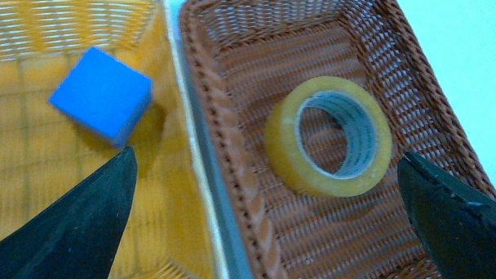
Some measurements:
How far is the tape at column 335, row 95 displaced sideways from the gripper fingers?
8.9 centimeters right

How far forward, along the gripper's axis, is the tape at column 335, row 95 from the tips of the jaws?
19.1 centimeters

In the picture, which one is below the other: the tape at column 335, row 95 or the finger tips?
the finger tips

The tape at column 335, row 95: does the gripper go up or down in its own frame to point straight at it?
down

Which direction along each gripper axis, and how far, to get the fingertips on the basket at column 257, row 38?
1.8 centimeters right, 6.2 centimeters down, 27.2 centimeters forward

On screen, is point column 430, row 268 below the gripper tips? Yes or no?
yes

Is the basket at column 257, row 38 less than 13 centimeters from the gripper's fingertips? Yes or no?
no

